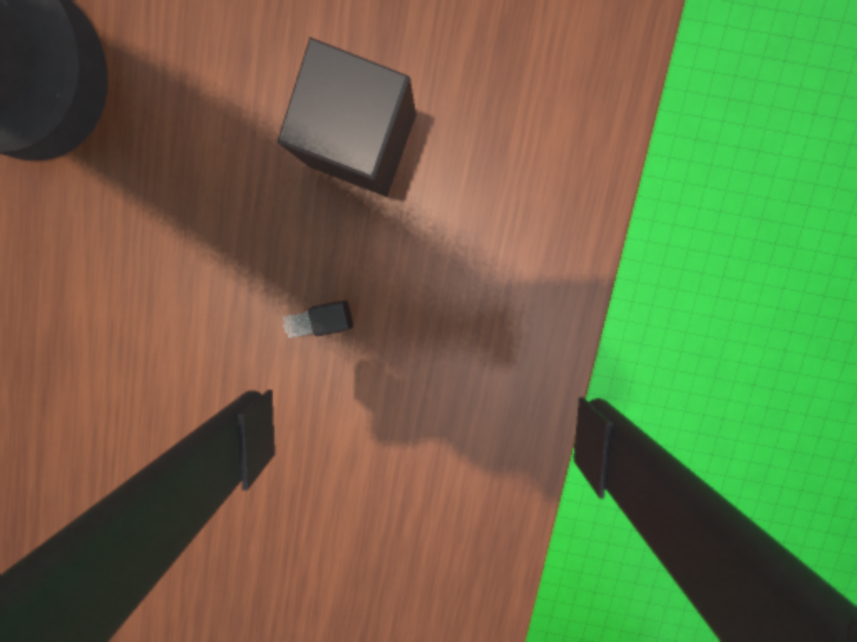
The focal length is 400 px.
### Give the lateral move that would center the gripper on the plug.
I'd say 5.5 centimeters to the left.

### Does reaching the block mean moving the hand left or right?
That's left.

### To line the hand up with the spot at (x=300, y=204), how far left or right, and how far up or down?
Correction is 6.8 centimeters to the left and 8.4 centimeters up.

